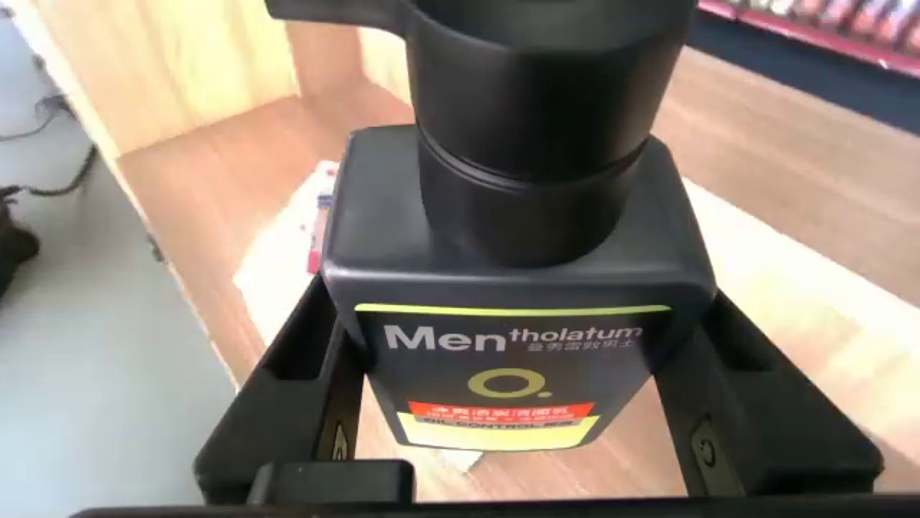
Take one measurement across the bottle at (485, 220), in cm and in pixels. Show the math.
Physical span ≈ 6.5 cm
Endpoints: (326, 232), (690, 206)
Span in the image = √((690 − 326)² + (232 − 206)²) = 365 px
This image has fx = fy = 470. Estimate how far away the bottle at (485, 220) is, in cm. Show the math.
Distance = focal length × physical span / span in the image = 470 × 6.5 / 365 = 8.4 cm
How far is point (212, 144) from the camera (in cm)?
79.5
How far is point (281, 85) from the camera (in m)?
0.864
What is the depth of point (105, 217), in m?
1.671
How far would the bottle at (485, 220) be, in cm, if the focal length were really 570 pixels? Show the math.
Distance = focal length × physical span / span in the image = 570 × 6.5 / 365 = 10.2 cm
